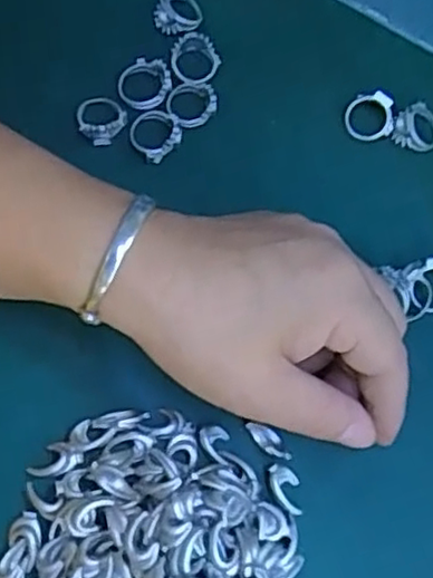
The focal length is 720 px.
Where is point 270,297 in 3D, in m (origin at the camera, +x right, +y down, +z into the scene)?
(0.017, 0.003, 0.239)

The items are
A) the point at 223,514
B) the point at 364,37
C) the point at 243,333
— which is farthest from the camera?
the point at 364,37

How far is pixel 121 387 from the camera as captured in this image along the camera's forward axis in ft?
0.949

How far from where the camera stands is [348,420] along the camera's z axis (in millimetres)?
267

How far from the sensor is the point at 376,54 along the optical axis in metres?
0.339

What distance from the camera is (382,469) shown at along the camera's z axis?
11.84 inches

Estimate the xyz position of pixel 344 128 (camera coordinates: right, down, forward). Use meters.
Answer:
(0.057, -0.072, 0.329)

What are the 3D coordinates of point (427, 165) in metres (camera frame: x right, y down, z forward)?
(0.094, -0.056, 0.331)

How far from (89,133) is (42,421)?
12.4cm

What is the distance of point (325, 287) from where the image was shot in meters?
0.240

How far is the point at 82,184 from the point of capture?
251 millimetres

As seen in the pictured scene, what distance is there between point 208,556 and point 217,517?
1.4cm

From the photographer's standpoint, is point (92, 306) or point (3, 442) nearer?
point (92, 306)

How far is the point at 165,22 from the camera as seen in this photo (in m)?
0.328

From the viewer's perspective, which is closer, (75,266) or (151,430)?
(75,266)

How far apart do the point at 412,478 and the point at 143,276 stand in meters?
0.144

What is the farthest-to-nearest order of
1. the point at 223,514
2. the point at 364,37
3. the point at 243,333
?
the point at 364,37, the point at 223,514, the point at 243,333

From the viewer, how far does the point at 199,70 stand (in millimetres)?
325

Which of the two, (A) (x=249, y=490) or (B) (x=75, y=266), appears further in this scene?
(A) (x=249, y=490)

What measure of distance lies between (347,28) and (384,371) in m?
0.173

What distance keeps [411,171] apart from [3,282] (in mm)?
186

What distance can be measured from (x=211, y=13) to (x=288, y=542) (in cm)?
23.4

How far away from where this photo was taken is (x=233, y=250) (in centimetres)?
24.4
